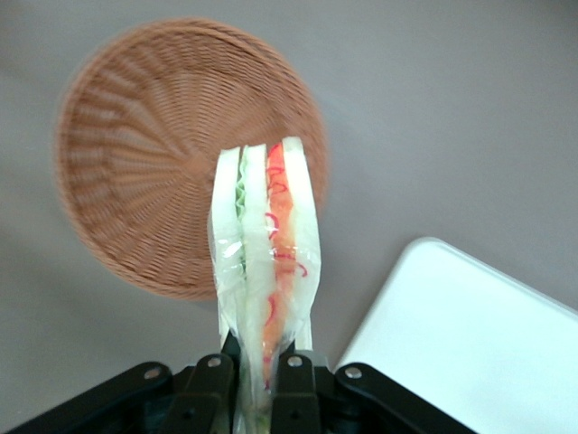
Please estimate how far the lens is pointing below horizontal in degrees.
82°
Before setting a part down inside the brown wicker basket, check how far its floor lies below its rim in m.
0.046 metres
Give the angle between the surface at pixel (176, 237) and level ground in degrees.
1°
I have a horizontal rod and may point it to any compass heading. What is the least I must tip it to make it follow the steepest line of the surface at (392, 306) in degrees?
1°
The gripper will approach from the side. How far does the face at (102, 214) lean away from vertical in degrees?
37°
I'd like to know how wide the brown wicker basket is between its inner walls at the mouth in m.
0.268 metres
